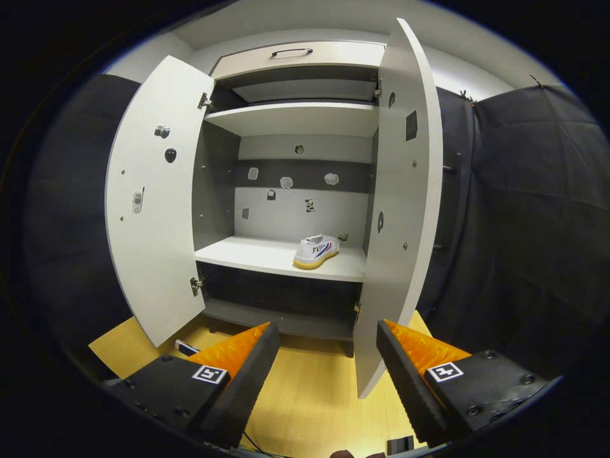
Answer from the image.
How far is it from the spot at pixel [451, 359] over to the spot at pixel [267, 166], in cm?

I get 77cm.

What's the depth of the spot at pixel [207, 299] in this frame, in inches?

I'd say 23in.

